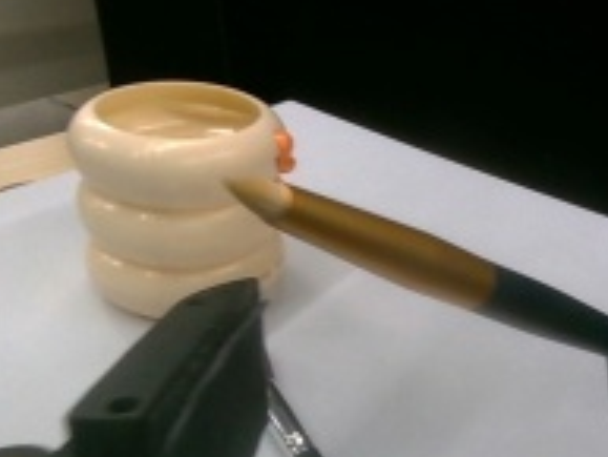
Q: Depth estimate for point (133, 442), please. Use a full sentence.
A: Point (133, 442) has a depth from the camera of 6.5 cm.
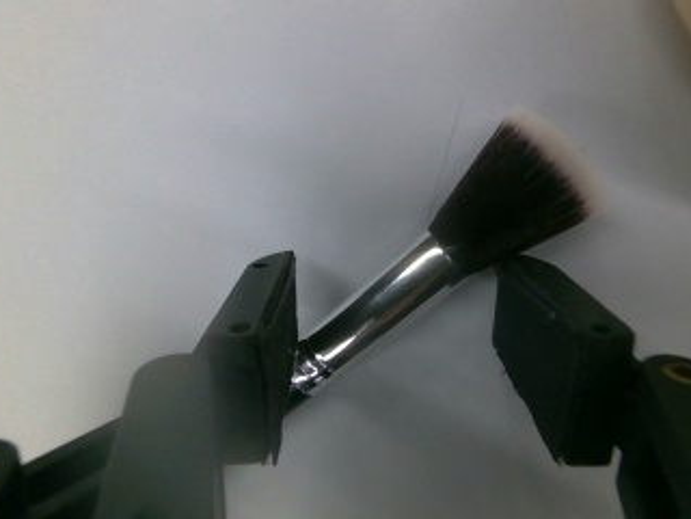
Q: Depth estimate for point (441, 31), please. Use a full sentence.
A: Point (441, 31) has a depth from the camera of 10.3 cm.
